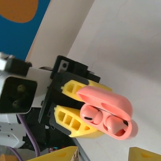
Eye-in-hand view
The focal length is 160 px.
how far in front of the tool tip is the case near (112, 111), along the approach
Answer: 5.0 centimeters from the fingertips.
